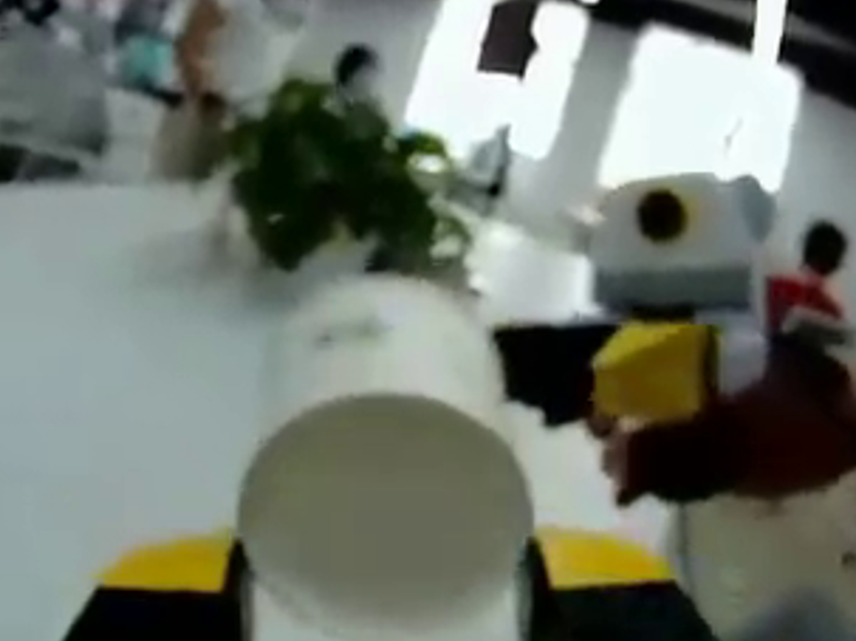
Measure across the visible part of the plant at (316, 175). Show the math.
Real span ≈ 30.7 cm
Endpoints: (233, 175), (450, 175)
Span in pixels = 450 - 233 = 217 px
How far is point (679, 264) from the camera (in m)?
0.231
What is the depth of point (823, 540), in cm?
184.0
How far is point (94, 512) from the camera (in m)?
0.373
